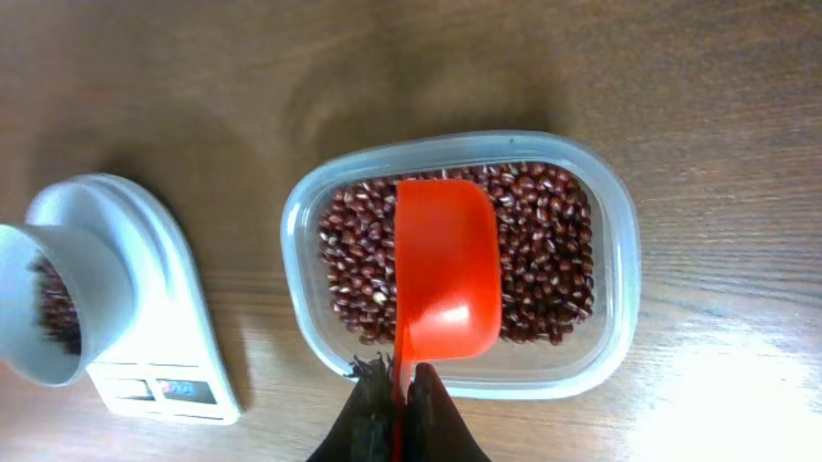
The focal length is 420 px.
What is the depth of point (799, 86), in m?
0.187
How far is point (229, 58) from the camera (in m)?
0.282
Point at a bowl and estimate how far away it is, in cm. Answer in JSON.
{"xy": [86, 263], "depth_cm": 27.4}
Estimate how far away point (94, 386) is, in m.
0.429
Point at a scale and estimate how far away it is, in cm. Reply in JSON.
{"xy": [158, 374], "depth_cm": 35.6}
